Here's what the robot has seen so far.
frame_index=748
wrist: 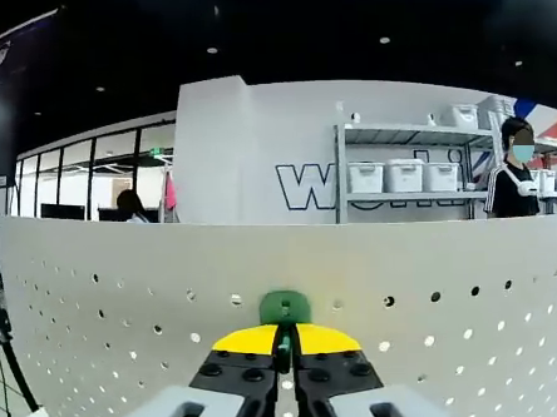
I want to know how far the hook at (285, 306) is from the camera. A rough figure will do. 120 mm
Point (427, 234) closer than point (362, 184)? yes
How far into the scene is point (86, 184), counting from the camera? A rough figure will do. 3533 mm
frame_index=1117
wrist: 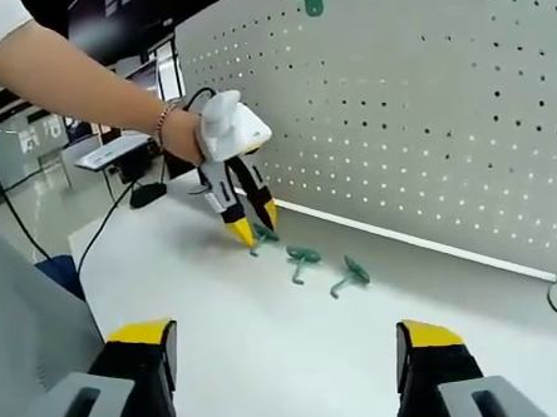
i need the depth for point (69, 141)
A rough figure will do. 3676 mm
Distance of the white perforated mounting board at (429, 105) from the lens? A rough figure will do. 233 mm
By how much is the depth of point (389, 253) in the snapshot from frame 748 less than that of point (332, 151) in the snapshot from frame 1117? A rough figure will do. 233 mm
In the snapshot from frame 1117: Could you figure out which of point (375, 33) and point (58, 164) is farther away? point (58, 164)
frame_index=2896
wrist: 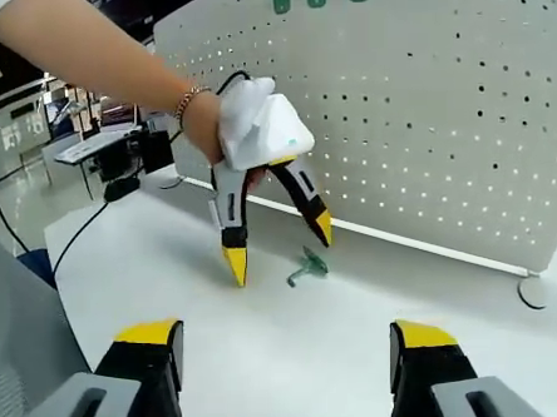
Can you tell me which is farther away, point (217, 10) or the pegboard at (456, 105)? point (217, 10)
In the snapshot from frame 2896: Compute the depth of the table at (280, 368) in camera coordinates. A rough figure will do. 194 mm
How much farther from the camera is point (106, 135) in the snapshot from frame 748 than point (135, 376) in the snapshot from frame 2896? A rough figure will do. 3340 mm
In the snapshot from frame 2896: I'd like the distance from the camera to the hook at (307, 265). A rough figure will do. 307 mm
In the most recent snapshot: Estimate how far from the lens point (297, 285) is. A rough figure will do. 283 mm
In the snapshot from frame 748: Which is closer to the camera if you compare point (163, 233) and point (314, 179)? point (163, 233)
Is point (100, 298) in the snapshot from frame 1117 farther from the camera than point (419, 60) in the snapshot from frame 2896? yes
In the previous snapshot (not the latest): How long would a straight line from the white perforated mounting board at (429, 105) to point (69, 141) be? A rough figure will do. 5424 mm
